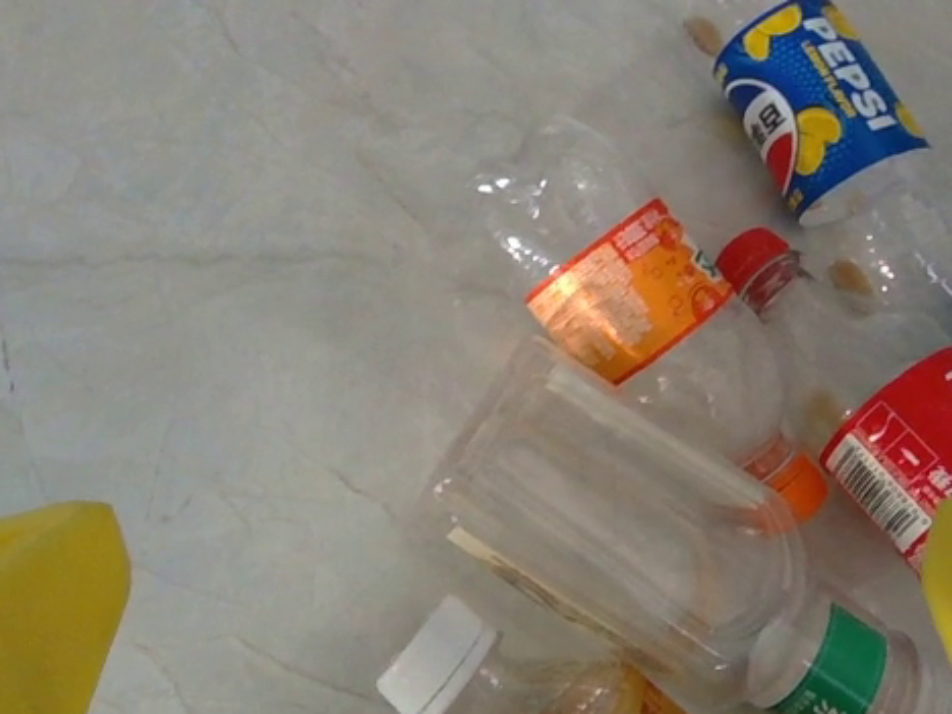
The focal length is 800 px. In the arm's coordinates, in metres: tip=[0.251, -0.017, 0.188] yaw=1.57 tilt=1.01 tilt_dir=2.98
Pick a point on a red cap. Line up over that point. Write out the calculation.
Red cap: pixel (757, 249)
Where the gripper would land: (377, 644)
Error right in the picture ≈ 0.128 m
Error up in the picture ≈ 0.132 m
Picture right, in the arm's axes = (cos(yaw), sin(yaw)) = (cos(1.57), sin(1.57)) = (0.001, 1.000)
Picture up, in the arm's axes = (-sin(yaw), cos(yaw)) = (-1.000, 0.001)
Move = error right × picture right + error up × picture up = 0.128 × (0.001, 1.000) + 0.132 × (-1.000, 0.001) = (-0.132, 0.128) m
Target = tip + move = (0.251, -0.017) + (-0.132, 0.128) = (0.119, 0.111) m
Distance to move = √((-0.132)² + 0.128²) = 0.184 m
Already lined up (within 0.02 m)? 0.184 ≥ 0.02, so no
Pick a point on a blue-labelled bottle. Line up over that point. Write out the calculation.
Blue-labelled bottle: pixel (835, 133)
Where the gripper would land: (377, 644)
Error right in the picture ≈ 0.151 m
Error up in the picture ≈ 0.170 m
Picture right, in the arm's axes = (cos(yaw), sin(yaw)) = (cos(1.57), sin(1.57)) = (0.001, 1.000)
Picture up, in the arm's axes = (-sin(yaw), cos(yaw)) = (-1.000, 0.001)
Move = error right × picture right + error up × picture up = 0.151 × (0.001, 1.000) + 0.170 × (-1.000, 0.001) = (-0.170, 0.151) m
Target = tip + move = (0.251, -0.017) + (-0.170, 0.151) = (0.081, 0.134) m
Distance to move = √((-0.170)² + 0.151²) = 0.227 m
Already lined up (within 0.02 m)? 0.227 ≥ 0.02, so no
